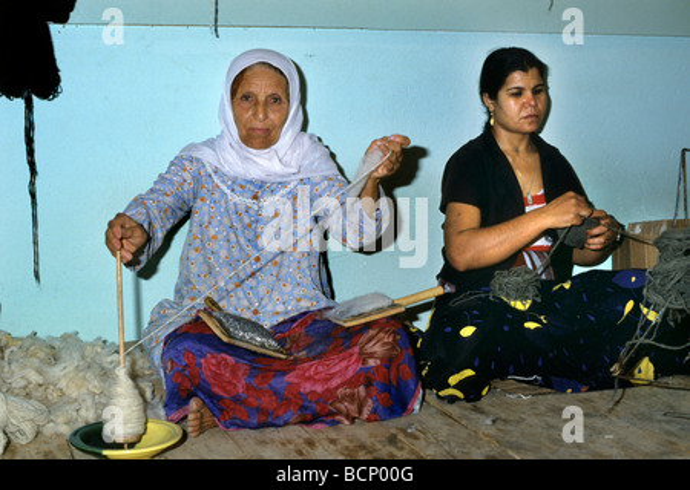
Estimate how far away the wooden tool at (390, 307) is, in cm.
241.2
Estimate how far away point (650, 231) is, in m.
3.309
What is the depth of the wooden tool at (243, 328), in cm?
231.4
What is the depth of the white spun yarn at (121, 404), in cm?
195.7
